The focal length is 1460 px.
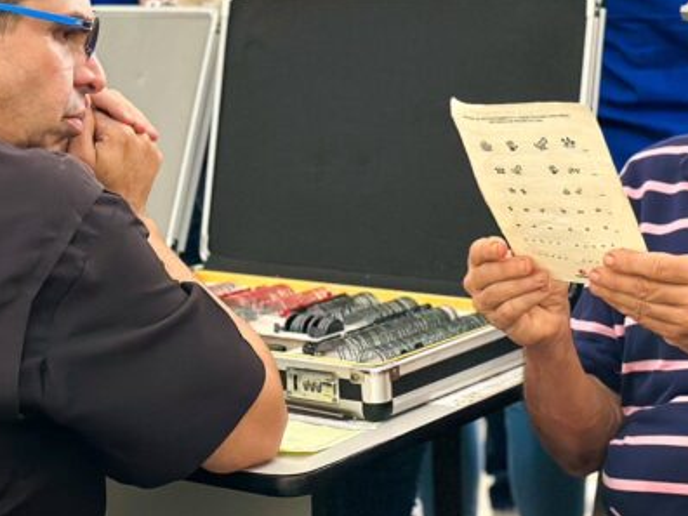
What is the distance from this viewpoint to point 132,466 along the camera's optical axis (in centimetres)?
159

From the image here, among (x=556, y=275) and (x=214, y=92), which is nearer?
(x=556, y=275)

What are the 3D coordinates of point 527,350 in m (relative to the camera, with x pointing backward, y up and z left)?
(-1.85, -0.12, -0.23)

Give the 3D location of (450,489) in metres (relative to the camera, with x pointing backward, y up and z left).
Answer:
(-2.20, -0.35, -0.16)

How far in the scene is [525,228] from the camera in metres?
1.64

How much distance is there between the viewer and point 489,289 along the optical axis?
1.72 m

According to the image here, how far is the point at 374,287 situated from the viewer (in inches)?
96.2

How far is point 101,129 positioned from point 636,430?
0.82 metres

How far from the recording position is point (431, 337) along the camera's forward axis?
6.66ft

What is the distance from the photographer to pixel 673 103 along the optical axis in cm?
252

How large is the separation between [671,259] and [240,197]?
4.10 feet

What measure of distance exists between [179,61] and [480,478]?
1.60 metres

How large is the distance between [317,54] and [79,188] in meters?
1.06

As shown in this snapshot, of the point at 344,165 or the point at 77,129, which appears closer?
the point at 77,129

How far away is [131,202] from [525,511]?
1.30 meters

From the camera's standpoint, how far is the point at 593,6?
7.37ft

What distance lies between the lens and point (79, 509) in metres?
1.64

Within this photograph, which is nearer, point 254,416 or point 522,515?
point 254,416

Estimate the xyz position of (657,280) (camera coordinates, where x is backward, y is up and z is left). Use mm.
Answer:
(-1520, -24, -329)

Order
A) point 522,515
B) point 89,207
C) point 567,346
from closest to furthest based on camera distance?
point 89,207
point 567,346
point 522,515

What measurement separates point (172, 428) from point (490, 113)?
0.48m

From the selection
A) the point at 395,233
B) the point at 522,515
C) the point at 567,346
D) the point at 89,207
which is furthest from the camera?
the point at 522,515

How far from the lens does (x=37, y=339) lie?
59.1 inches
